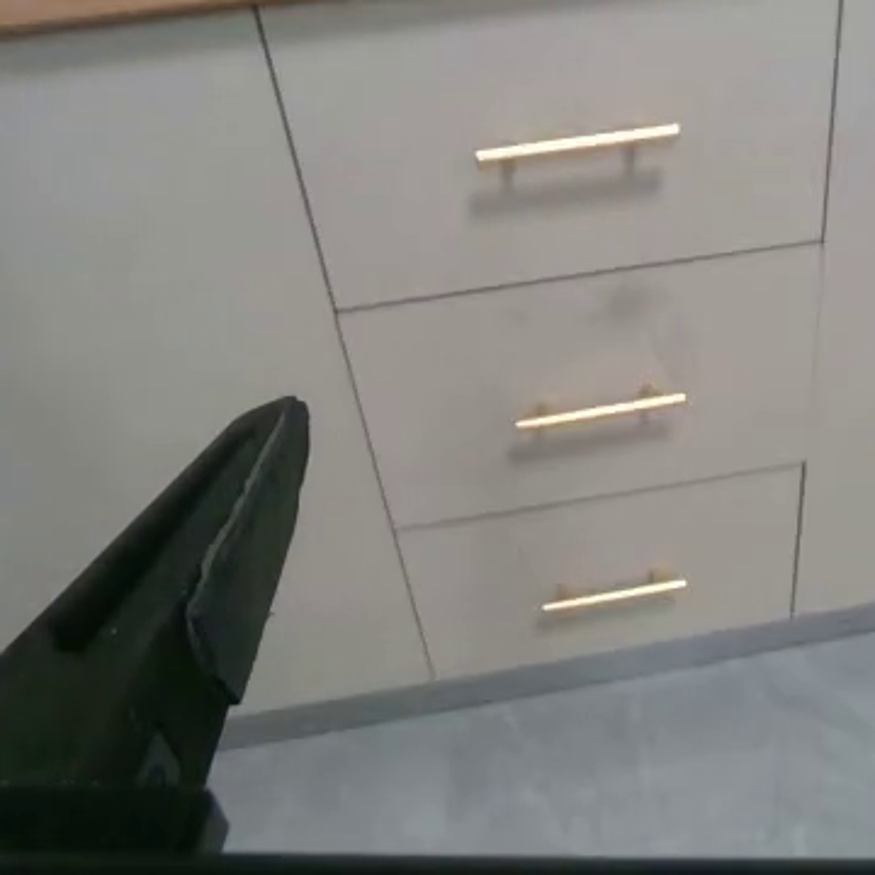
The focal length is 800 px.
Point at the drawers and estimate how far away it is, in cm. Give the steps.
Pixel: (594, 365)
Opposite edges: (369, 423), (808, 352)
Size in the image = sqrt((808 - 369)^2 + (423 - 352)^2) = 445 px
Real size ≈ 39.2 cm
Distance = focal length * real size / size in the image = 800 * 39.2 / 445 = 70.5 cm
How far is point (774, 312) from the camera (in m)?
0.69
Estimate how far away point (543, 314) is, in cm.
65.3
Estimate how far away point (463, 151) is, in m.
0.58
